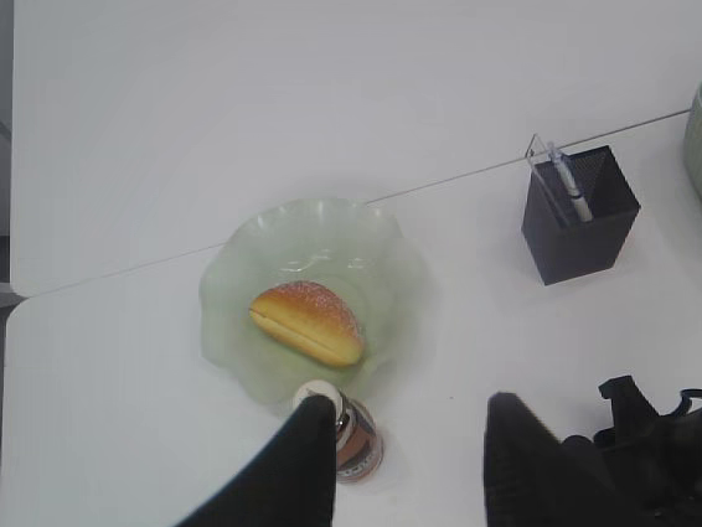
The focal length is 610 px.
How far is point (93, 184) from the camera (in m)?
0.728
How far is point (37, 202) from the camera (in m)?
0.723
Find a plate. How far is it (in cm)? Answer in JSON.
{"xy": [248, 279], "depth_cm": 61.2}
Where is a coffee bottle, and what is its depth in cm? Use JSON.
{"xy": [347, 437], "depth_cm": 44.3}
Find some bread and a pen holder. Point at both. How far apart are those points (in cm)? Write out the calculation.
Bread: pixel (306, 323), depth ≈ 54.8 cm
Pen holder: pixel (578, 253), depth ≈ 56.4 cm
Difference in the image plane ≈ 25.6 cm
Depth difference = 56.4 - 54.8 = 1.6 cm
Straight-line distance = √(difference in the image plane² + depth difference²) = √(25.6² + 1.6²) = 25.6 cm
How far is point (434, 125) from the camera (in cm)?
72.0
